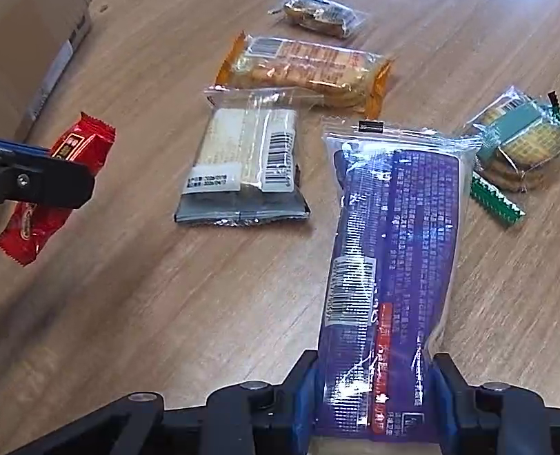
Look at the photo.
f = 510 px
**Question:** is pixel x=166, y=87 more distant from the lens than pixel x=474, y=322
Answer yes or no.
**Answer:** Yes.

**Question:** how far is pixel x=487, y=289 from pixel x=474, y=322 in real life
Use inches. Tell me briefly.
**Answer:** Pixel x=487, y=289 lies at a distance from pixel x=474, y=322 of about 0.8 inches.

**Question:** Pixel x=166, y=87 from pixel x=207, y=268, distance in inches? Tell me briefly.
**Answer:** As the crow flies, pixel x=166, y=87 to pixel x=207, y=268 is 5.8 inches.

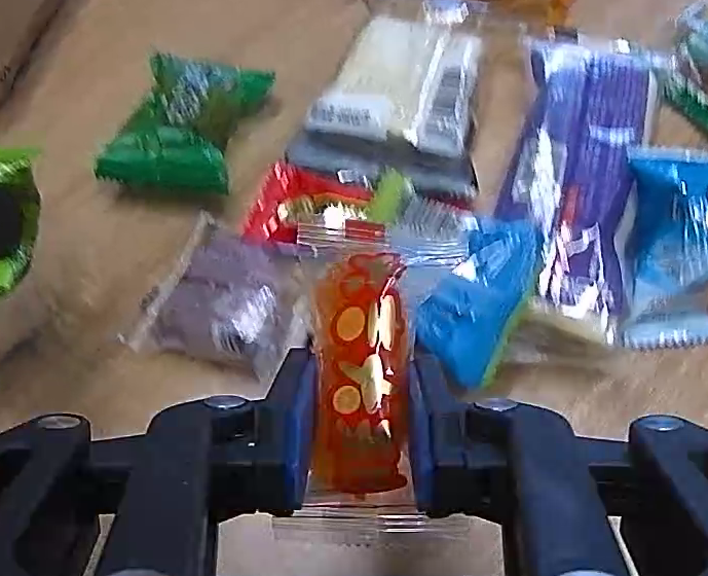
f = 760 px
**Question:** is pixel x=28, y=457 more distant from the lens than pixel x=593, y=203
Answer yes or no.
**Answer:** No.

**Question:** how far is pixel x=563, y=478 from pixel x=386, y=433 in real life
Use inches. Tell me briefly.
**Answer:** Pixel x=563, y=478 lies at a distance from pixel x=386, y=433 of about 1.9 inches.

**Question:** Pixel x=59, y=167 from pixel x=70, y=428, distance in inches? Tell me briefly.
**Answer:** As the crow flies, pixel x=59, y=167 to pixel x=70, y=428 is 9.6 inches.

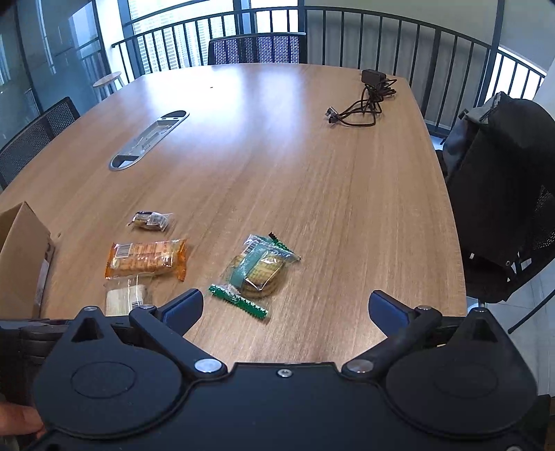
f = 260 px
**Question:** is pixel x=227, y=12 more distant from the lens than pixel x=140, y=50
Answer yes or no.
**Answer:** No.

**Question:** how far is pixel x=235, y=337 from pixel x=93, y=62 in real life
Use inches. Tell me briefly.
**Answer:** Pixel x=235, y=337 lies at a distance from pixel x=93, y=62 of about 111.3 inches.

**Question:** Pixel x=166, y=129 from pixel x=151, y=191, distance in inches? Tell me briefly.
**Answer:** As the crow flies, pixel x=166, y=129 to pixel x=151, y=191 is 8.9 inches.

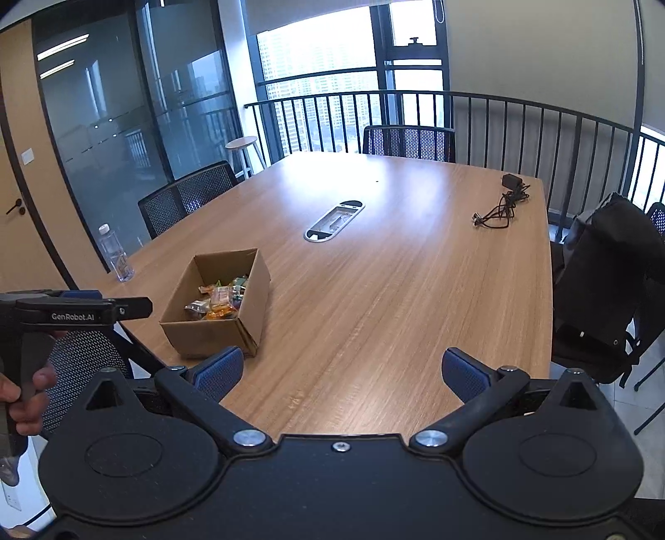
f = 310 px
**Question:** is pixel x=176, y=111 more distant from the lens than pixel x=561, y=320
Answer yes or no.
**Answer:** Yes.

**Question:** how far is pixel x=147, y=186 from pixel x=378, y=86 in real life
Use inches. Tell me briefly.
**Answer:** Pixel x=147, y=186 lies at a distance from pixel x=378, y=86 of about 76.1 inches.

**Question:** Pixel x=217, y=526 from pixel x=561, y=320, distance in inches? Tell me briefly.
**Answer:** As the crow flies, pixel x=217, y=526 to pixel x=561, y=320 is 36.8 inches.

